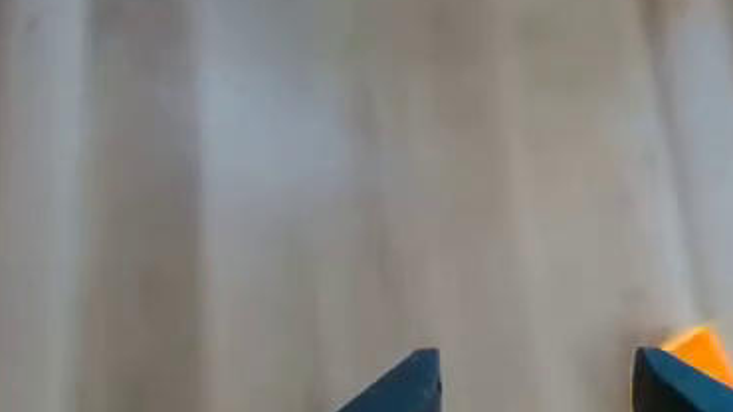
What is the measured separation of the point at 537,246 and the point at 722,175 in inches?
4.77

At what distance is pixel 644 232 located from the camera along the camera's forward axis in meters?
0.30

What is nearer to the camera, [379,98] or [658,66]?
[379,98]

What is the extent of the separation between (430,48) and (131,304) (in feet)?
0.57

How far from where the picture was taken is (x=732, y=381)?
26.1cm

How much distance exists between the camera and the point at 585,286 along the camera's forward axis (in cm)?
28.8

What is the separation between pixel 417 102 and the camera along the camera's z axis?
0.31 meters

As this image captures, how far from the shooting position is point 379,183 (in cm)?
29.0

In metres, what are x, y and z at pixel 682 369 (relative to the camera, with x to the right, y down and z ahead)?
(0.046, 0.024, 0.086)

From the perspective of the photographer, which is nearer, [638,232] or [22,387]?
[22,387]

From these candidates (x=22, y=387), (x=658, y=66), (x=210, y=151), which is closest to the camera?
(x=22, y=387)

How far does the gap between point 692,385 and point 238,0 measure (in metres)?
0.28

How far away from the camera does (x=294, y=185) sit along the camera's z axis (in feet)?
0.93

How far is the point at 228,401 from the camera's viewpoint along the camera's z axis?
250 millimetres

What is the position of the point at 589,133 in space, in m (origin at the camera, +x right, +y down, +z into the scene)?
(0.113, -0.037, 0.317)

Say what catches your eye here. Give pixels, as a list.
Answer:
- orange block (698, 361)

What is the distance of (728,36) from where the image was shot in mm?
356

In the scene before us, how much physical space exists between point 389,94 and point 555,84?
3.45 inches
